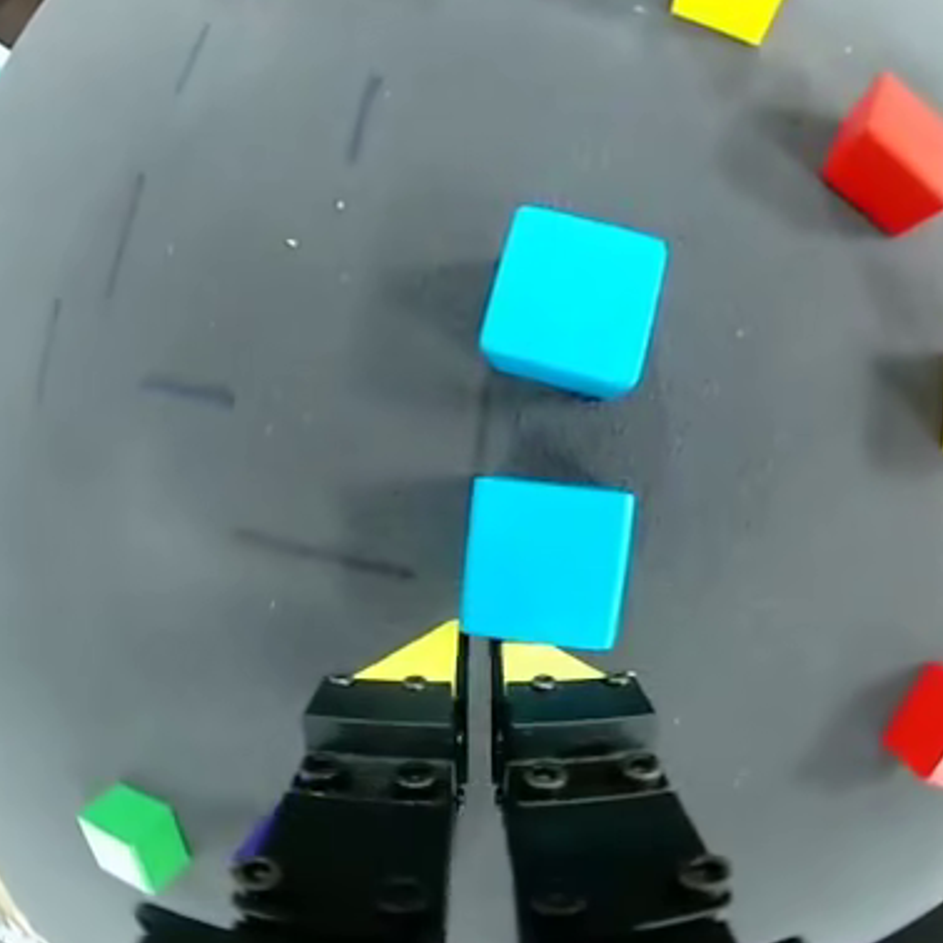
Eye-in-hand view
(1) i wonder if the blue cube at (545, 542) is wider than 0.01 meters
Solution: yes
(2) Depth reading at the blue cube at (545, 542)? Reply in plain English.
Solution: The camera is separated from the blue cube at (545, 542) by 0.093 meters.
